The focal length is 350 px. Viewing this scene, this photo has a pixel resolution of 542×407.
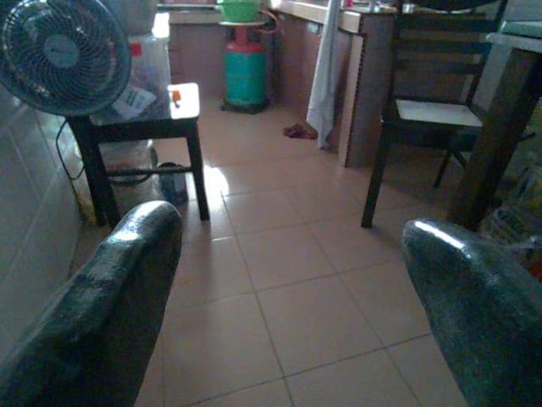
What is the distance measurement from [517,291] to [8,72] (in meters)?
0.859

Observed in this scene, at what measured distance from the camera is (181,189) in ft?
4.272

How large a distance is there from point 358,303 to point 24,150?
101.4cm

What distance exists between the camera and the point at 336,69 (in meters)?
1.559

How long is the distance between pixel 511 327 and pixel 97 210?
4.343ft

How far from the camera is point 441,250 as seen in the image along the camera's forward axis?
0.273 feet

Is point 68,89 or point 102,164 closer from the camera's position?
point 68,89

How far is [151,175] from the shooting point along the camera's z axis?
1.179m

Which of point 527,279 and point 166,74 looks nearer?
point 527,279

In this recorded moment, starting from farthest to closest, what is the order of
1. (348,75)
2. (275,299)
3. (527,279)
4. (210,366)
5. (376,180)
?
(348,75) > (376,180) > (275,299) > (210,366) > (527,279)

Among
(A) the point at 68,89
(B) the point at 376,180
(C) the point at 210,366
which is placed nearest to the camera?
(A) the point at 68,89

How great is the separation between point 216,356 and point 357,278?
482 mm

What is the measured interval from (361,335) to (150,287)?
93.1cm

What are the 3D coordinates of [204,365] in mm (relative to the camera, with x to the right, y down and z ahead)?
(-172, 395, 833)

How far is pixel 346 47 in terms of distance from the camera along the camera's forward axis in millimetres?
1475

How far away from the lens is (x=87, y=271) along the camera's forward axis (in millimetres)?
65

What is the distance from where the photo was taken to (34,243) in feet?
2.858

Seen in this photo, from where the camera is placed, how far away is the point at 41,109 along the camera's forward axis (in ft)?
2.280

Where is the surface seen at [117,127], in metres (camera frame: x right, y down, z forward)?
(-0.476, -0.227, 1.029)

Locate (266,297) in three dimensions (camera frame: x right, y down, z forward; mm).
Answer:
(-25, 274, 996)

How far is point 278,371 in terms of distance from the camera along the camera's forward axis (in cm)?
82.8

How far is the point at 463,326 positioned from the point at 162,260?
0.234 ft

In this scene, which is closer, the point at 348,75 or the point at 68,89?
the point at 68,89
